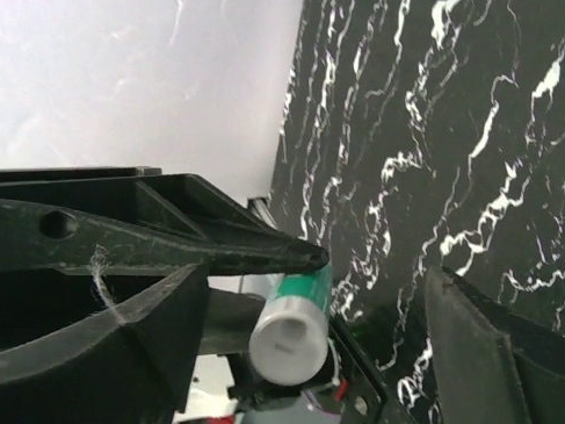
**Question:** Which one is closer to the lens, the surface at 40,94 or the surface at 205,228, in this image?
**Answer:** The surface at 205,228

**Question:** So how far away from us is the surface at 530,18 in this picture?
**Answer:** 33.5 cm

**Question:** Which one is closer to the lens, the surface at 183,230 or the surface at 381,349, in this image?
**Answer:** The surface at 183,230

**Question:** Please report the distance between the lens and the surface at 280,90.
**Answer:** 71.2 cm

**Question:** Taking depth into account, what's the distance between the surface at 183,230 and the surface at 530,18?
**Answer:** 29.9 cm

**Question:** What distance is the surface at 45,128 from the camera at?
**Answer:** 65.1 cm

